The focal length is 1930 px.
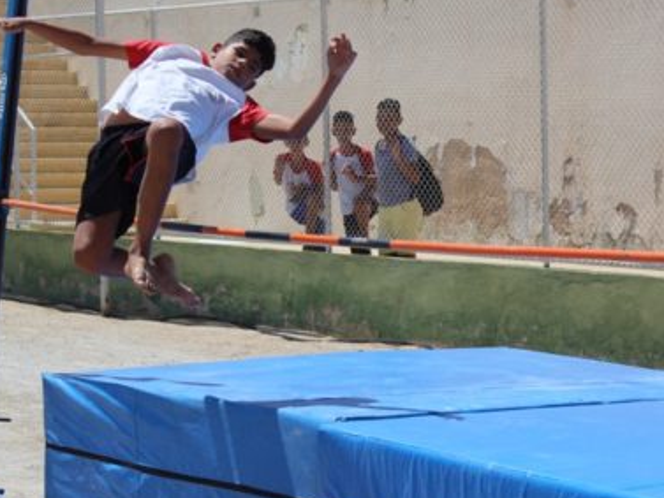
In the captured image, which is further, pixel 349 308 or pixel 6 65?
pixel 349 308

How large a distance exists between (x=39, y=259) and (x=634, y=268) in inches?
250

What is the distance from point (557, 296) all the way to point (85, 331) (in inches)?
161

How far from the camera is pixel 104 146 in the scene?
24.4 ft

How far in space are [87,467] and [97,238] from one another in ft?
3.10

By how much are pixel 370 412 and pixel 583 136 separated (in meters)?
9.42

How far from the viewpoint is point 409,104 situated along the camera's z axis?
17.3 meters

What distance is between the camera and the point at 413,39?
17.2 metres

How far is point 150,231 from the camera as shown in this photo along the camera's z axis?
7065mm

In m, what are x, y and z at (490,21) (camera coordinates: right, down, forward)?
(1.35, -1.93, 16.37)

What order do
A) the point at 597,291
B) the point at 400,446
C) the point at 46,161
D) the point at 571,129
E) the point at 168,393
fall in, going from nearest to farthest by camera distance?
the point at 400,446 < the point at 168,393 < the point at 597,291 < the point at 571,129 < the point at 46,161

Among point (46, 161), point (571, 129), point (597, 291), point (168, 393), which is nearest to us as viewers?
point (168, 393)

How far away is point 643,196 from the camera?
49.3ft

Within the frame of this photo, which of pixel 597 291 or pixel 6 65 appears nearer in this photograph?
pixel 6 65

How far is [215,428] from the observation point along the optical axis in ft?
22.7

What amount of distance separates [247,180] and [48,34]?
1140cm

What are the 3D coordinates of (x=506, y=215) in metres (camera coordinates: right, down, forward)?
(1.44, -0.28, 15.93)

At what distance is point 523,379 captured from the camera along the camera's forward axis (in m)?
7.82

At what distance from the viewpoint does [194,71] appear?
732 centimetres

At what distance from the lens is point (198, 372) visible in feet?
25.8

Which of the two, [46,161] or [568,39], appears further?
[46,161]

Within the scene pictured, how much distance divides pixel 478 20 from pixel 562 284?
3749 mm

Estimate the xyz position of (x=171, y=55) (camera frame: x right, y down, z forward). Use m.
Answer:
(-0.61, -0.74, 7.40)
